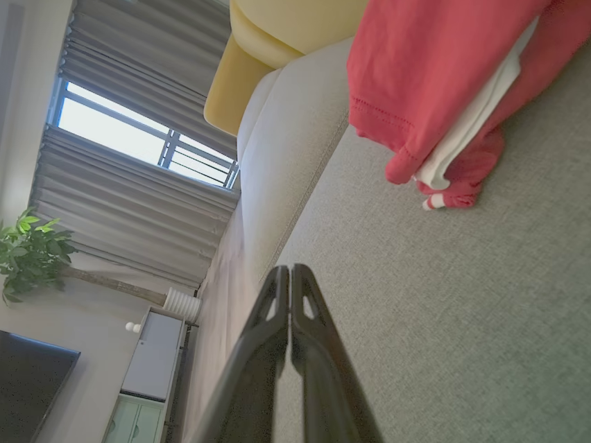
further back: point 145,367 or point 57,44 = Point 57,44.
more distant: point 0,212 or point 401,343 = Point 0,212.
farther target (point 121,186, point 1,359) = Point 121,186.
